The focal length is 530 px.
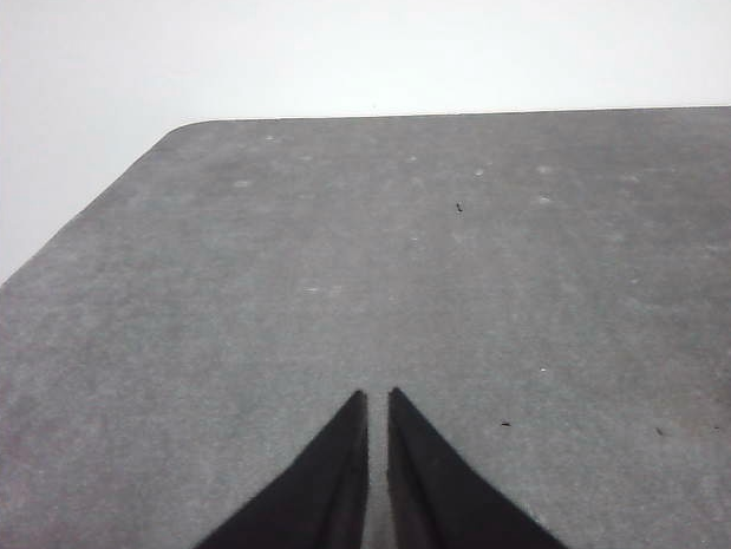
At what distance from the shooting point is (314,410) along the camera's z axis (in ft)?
0.921

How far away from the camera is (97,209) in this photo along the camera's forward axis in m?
0.506

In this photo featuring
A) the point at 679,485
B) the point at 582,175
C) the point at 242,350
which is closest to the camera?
the point at 679,485

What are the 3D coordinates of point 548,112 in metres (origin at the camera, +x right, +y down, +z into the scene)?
(0.237, -0.210, 0.693)

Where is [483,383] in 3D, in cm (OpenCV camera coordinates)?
(6.4, 5.9, 29.1)

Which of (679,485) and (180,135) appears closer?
(679,485)

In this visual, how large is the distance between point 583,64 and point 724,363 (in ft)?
1.631

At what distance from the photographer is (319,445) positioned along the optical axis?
9.5cm

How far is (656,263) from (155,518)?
0.352m

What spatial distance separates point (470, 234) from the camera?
0.433 meters

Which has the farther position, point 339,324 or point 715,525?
point 339,324

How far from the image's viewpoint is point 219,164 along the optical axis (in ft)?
1.950

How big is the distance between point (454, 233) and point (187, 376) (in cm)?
23.3

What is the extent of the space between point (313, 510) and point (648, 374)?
26.8cm

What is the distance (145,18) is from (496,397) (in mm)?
628

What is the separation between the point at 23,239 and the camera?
79.6cm

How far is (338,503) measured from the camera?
0.082 metres

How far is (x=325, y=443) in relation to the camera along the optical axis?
96mm

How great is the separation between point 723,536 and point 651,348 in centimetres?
11.6

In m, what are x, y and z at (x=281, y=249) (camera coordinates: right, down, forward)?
(-0.066, -0.020, 0.426)

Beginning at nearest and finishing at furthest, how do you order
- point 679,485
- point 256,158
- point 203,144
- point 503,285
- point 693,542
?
point 693,542 → point 679,485 → point 503,285 → point 256,158 → point 203,144

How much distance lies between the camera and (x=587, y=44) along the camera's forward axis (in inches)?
25.96
